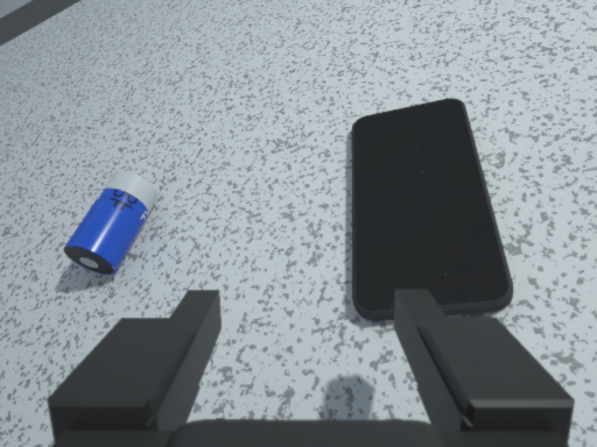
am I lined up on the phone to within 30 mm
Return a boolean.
False
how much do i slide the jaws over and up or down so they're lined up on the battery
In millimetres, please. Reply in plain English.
Needs 119 mm to the left and 5 mm up to point at the battery.
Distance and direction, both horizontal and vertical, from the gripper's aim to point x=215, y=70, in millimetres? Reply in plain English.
Needs 86 mm to the left and 111 mm up to point at point x=215, y=70.
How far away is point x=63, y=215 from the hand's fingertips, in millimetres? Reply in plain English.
259 mm, roughly.
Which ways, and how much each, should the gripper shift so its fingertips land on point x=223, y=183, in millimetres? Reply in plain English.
I'd say 58 mm to the left, 24 mm up and 149 mm forward.
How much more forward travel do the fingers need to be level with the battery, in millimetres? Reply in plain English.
Roughly 109 mm ahead of the tips.
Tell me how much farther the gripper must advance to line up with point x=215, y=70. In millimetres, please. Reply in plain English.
Looks like 280 mm.
